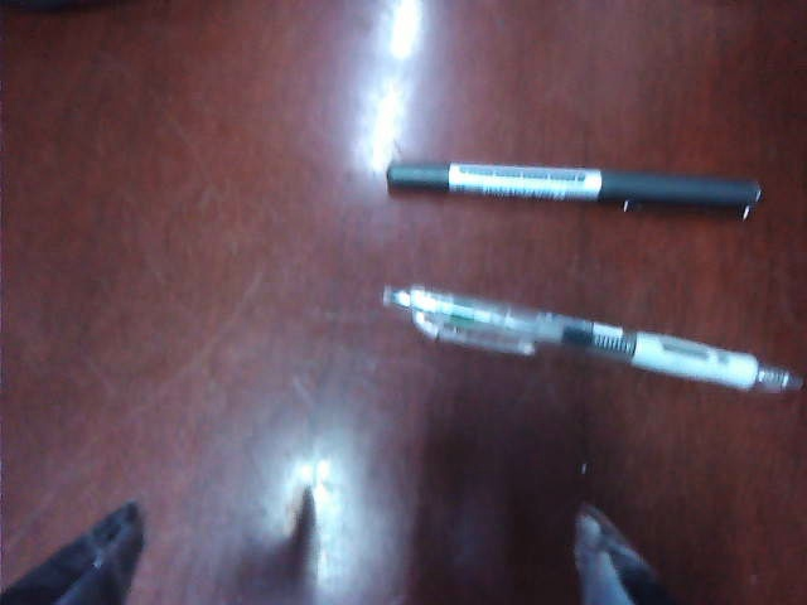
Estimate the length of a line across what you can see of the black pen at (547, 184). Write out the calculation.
Physical size ≈ 13.6 cm
Edge pixels: (387, 173), (759, 200)
Apparent size = √((759 - 387)² + (200 - 173)²) = 373 px
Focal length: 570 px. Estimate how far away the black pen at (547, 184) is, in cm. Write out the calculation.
Distance from the camera = focal length × physical size / apparent size = 570 × 13.6 / 373 = 20.8 cm
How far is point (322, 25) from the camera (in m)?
0.240
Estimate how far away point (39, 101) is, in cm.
22.9
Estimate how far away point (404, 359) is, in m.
0.200
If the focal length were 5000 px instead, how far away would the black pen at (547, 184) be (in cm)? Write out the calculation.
Distance from the camera = focal length × physical size / apparent size = 5000 × 13.6 / 373 = 182.3 cm
